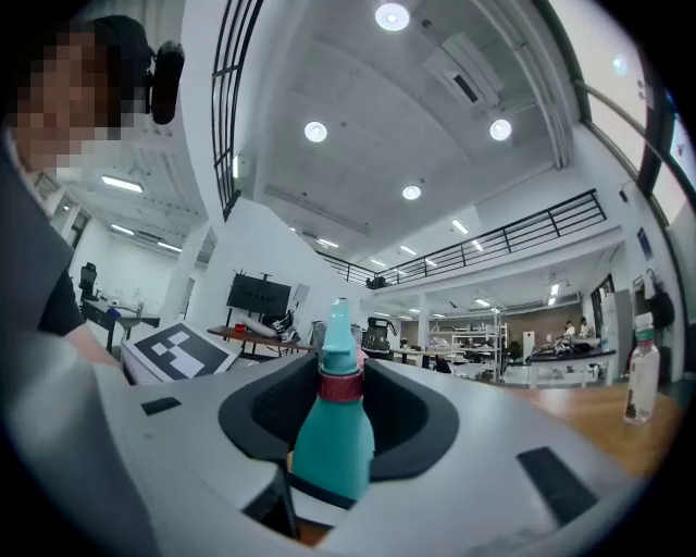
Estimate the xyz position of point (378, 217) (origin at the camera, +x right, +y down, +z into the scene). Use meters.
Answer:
(1.094, -1.874, 4.950)

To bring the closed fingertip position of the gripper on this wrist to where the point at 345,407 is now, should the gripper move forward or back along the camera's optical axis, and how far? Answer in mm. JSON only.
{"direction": "back", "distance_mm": 25}

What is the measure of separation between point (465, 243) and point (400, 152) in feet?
9.169

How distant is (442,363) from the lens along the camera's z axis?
24.19 inches

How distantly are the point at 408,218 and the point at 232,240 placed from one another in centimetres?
478.1

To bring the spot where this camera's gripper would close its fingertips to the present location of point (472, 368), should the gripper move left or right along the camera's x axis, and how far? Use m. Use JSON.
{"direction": "right", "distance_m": 2.979}

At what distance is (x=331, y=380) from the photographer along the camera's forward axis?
0.088 m

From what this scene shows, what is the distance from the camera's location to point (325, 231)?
5.769 m

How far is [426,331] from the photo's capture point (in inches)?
146.23

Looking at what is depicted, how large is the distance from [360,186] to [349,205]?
27.83 inches

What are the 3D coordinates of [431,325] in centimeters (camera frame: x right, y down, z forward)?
(239.3, 136.2, 411.8)

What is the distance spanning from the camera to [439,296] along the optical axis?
156.14 inches

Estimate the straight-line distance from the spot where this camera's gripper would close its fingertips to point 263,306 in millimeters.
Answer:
3004

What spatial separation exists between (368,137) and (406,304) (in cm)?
460.2

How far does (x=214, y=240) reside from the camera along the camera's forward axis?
2764 mm

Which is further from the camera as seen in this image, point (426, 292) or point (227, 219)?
point (426, 292)

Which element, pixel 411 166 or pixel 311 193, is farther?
pixel 311 193

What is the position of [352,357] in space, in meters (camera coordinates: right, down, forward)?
(0.005, 0.050, 0.095)

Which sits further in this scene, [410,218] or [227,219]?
[410,218]

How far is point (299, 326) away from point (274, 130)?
4.505 metres

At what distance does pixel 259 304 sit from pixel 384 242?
15.329 ft

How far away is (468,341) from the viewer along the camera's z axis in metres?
3.460

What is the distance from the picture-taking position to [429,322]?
388.9 centimetres

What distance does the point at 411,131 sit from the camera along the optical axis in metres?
2.739

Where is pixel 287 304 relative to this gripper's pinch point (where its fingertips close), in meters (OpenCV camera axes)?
(-1.064, 0.471, 2.889)
